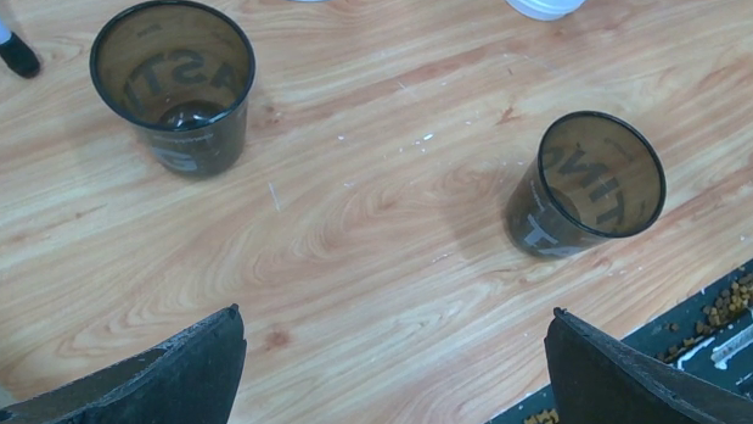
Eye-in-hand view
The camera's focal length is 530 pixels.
The physical width of the cup @ (589, 196) comes out to 8.5 cm.
